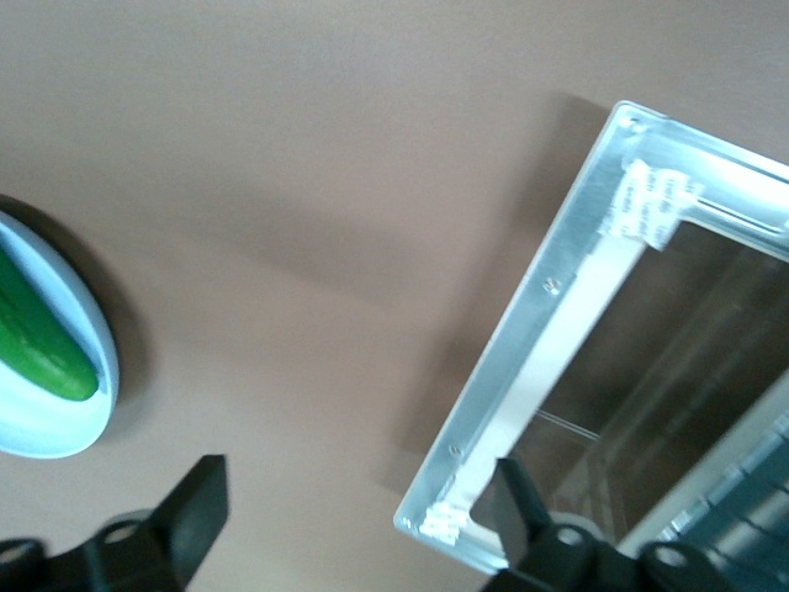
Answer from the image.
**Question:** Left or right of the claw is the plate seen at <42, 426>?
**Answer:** Left

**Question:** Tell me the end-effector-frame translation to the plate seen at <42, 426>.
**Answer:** Left 29.1 cm, then down 8.5 cm, then forward 22.9 cm

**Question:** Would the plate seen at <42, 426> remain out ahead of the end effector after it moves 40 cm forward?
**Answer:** No

